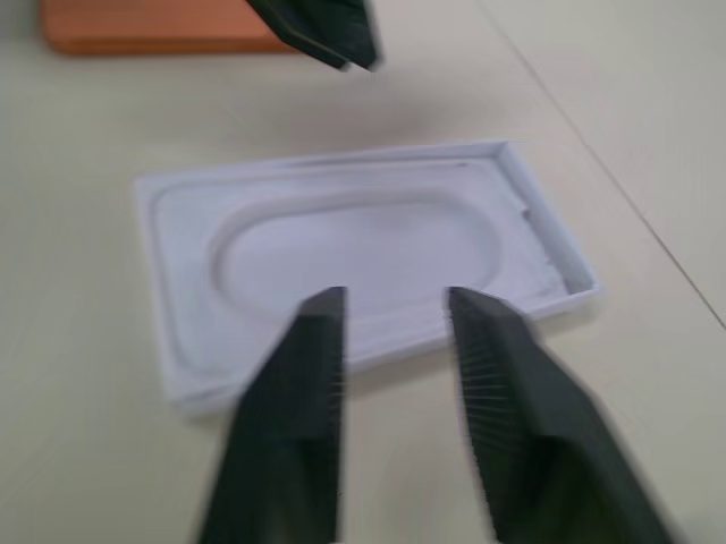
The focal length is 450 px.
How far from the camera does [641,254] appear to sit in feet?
0.794

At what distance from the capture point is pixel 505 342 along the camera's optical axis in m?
0.070

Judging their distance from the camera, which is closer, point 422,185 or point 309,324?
point 309,324

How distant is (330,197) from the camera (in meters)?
0.214

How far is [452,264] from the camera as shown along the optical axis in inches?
8.30

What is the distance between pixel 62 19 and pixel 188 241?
0.148 meters

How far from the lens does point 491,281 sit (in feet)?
0.689

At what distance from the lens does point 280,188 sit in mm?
211

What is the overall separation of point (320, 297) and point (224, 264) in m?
0.101

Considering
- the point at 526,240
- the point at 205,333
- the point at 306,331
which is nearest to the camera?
the point at 306,331

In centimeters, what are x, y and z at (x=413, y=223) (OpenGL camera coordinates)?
(2.7, 2.3, -21.9)

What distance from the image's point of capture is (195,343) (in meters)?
0.164

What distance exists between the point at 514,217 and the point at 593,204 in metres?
0.057

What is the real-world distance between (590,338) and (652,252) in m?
0.081

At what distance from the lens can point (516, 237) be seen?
229 millimetres

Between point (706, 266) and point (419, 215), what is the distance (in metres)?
0.170

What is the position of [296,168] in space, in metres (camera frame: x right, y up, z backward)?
(-0.030, 0.050, -0.219)

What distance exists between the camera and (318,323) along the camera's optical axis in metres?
0.077

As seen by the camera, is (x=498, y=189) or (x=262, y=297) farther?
(x=498, y=189)

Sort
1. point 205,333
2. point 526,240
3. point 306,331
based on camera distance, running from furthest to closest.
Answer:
point 526,240, point 205,333, point 306,331

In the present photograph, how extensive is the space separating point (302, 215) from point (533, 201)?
12.9 cm

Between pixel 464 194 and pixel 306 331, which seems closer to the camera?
pixel 306 331

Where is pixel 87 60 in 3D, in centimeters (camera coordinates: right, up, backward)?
(-14.2, 11.1, -23.2)
